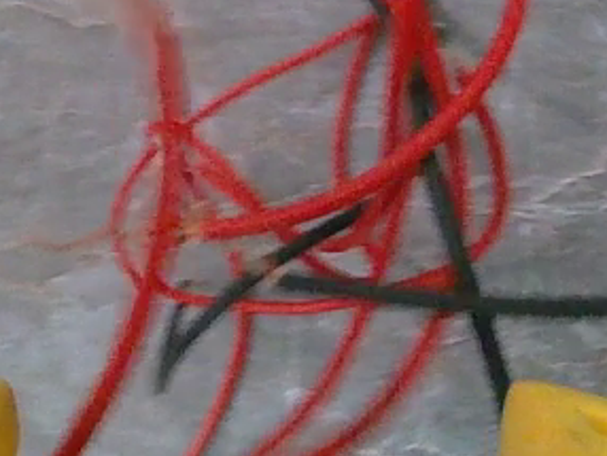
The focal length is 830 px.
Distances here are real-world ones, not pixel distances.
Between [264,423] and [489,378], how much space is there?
6.3cm

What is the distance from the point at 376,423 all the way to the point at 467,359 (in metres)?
0.029

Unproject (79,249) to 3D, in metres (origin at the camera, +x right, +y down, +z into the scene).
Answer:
(-0.074, 0.007, 0.274)

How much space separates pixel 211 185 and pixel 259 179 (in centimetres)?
1.7

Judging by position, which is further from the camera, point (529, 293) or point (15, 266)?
point (15, 266)

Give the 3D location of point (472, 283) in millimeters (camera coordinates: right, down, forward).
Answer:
(38, 12, 194)

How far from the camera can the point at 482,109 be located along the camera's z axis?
0.198m

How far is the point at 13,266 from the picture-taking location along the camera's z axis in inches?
11.53

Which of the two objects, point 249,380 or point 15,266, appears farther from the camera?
point 15,266

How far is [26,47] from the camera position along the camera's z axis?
29.9 centimetres

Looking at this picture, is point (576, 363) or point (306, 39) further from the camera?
point (306, 39)

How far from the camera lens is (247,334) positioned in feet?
0.764

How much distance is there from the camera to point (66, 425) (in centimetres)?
27.1

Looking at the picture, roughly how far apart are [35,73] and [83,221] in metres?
0.064

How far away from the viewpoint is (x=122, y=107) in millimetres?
268

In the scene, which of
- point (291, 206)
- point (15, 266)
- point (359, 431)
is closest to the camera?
point (291, 206)

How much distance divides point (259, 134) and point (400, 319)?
2.59 inches

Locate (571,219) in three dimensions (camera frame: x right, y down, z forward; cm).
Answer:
(5.8, -0.2, 18.6)

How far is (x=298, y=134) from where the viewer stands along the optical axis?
228mm

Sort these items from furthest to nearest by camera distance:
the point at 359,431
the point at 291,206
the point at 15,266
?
1. the point at 15,266
2. the point at 359,431
3. the point at 291,206

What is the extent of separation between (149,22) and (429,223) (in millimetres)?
120

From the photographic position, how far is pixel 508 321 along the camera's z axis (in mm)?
192

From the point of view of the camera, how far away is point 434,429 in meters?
0.201
